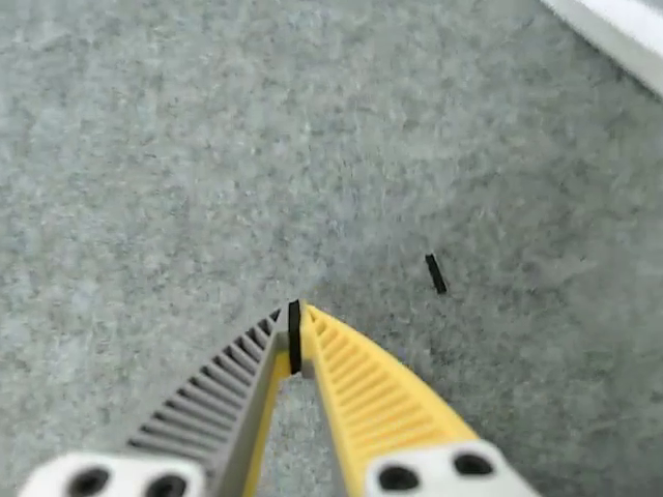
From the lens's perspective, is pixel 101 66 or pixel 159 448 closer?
pixel 159 448

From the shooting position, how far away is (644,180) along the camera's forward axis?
14.8 cm

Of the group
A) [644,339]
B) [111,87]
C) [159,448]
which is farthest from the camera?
[111,87]

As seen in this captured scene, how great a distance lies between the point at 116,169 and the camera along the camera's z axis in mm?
158

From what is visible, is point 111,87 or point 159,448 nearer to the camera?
point 159,448

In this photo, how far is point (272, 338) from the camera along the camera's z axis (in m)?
0.11

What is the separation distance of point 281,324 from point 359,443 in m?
0.04

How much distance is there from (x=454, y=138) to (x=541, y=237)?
0.136ft

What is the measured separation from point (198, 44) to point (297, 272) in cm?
8.7

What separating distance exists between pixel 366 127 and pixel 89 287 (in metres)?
0.10

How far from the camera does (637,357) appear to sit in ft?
0.46

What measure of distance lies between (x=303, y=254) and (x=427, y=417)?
7.3cm

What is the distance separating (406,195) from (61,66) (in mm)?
127

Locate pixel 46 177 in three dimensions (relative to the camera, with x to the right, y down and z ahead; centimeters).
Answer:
(-9.2, -2.2, 15.9)

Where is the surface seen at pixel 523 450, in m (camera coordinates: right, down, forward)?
(0.060, 0.061, 0.139)

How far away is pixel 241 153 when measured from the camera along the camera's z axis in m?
0.16

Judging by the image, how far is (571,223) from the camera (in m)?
0.15

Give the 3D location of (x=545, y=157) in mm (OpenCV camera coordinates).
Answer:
(72, -27, 151)

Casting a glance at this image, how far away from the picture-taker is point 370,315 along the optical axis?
14.7 cm

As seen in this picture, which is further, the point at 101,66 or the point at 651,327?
the point at 101,66

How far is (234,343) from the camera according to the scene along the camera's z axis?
0.368 feet

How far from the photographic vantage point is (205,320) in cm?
14.8

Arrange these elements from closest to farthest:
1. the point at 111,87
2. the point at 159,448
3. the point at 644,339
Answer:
the point at 159,448 < the point at 644,339 < the point at 111,87
